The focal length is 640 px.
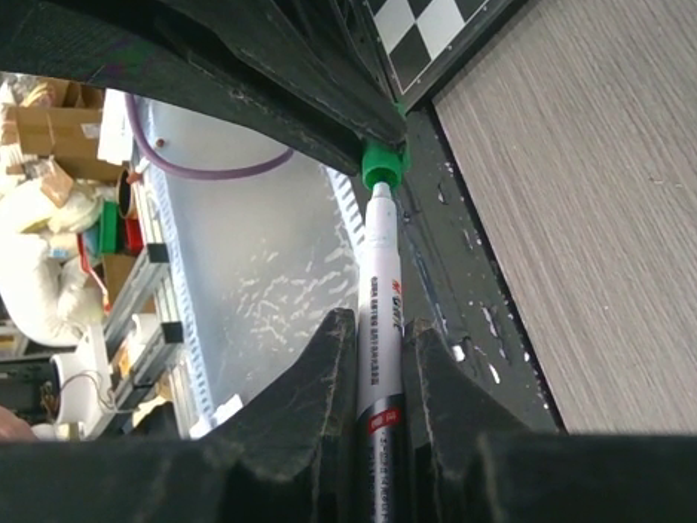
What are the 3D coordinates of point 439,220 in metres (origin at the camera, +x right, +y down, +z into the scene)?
(0.065, -0.029, 0.450)

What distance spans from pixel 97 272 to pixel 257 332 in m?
2.546

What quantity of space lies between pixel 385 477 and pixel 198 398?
73.9cm

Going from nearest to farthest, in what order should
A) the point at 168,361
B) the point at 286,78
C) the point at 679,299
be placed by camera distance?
the point at 286,78, the point at 679,299, the point at 168,361

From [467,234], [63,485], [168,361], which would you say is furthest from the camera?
[168,361]

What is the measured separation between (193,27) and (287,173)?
0.481m

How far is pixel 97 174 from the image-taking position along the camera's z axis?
3.089 meters

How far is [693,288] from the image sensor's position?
0.991ft

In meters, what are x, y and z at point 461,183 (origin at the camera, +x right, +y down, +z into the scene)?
(0.078, -0.053, 0.435)

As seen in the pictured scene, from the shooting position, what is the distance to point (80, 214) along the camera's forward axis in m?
3.032

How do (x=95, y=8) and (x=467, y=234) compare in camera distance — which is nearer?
(x=95, y=8)

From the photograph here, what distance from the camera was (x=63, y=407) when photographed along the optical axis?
1002mm

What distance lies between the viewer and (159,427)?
942 mm

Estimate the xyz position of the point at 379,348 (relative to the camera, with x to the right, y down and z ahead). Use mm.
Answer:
(7, 17, 129)

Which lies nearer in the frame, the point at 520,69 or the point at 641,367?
the point at 641,367

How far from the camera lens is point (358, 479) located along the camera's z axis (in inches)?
4.24

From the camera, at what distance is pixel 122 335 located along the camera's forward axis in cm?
101.3

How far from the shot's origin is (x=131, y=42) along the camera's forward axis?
0.447 ft

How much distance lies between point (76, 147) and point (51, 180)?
0.193 metres

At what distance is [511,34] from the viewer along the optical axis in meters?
0.393

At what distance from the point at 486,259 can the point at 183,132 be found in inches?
21.35

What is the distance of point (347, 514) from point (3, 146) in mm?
3467

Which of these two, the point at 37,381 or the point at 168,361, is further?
the point at 37,381
